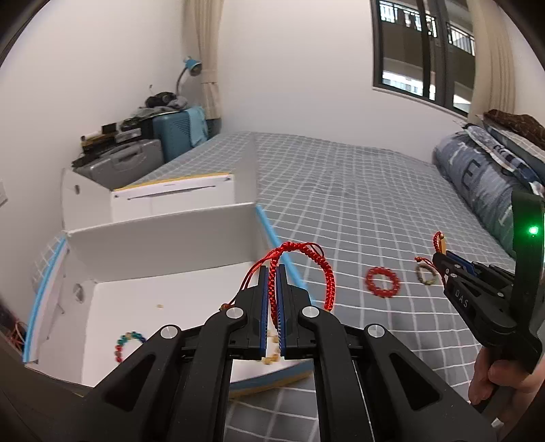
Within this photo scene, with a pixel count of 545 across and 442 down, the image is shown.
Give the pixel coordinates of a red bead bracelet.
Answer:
(382, 282)

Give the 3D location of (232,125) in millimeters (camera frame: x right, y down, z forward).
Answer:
(-257, -659, 1284)

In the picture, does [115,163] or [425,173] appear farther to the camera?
[425,173]

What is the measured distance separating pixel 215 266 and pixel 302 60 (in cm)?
122.2

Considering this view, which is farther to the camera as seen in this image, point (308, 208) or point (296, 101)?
point (296, 101)

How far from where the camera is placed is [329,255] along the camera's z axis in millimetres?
401

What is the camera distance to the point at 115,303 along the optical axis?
26.0 cm

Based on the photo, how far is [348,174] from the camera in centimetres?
85.1

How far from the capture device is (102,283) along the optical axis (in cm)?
28.6

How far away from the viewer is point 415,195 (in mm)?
717

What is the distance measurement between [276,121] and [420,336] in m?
1.274

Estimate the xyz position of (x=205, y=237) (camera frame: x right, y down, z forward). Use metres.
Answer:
(-0.101, 0.022, 0.314)

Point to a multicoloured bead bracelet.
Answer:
(126, 343)

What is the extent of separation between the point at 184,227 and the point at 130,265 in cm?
12.6

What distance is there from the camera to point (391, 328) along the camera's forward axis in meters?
0.251

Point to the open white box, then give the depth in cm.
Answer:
(170, 238), 29.3 cm

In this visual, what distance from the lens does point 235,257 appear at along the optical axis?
0.356m

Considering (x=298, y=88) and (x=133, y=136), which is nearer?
(x=133, y=136)

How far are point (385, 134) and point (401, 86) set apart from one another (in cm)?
43.5

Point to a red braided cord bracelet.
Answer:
(327, 272)

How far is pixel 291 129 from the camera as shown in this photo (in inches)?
46.93
